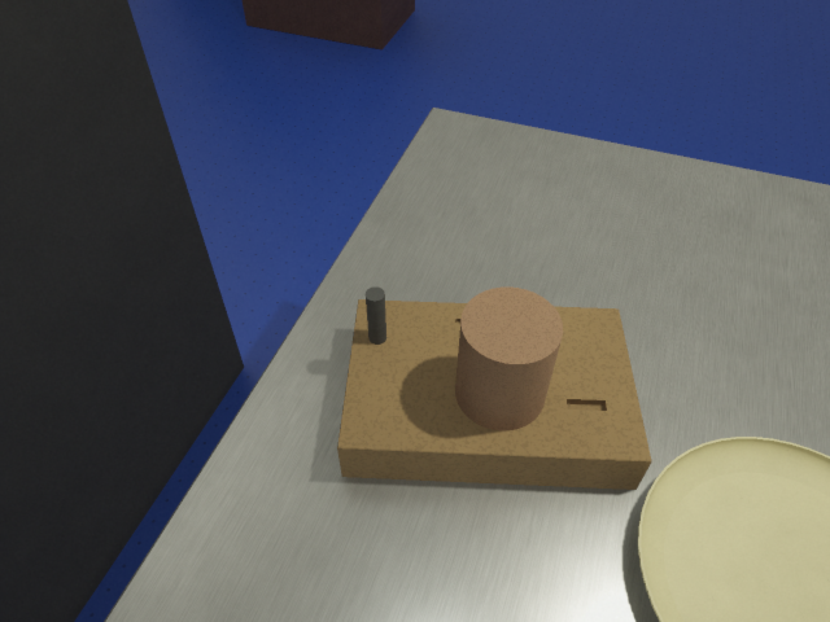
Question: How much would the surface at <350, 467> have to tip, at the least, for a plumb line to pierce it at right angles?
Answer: 90 degrees

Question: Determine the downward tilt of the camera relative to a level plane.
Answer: 48 degrees

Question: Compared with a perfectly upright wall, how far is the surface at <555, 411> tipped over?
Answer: 90 degrees

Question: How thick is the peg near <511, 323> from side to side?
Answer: 5.4 cm

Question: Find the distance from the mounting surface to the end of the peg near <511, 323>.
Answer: 6.3 cm

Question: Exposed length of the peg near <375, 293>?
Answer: 4.1 cm

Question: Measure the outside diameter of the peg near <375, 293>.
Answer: 1.2 cm

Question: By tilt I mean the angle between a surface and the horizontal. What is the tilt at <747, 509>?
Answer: 0 degrees

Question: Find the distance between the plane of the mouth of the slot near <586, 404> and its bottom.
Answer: 0.5 cm

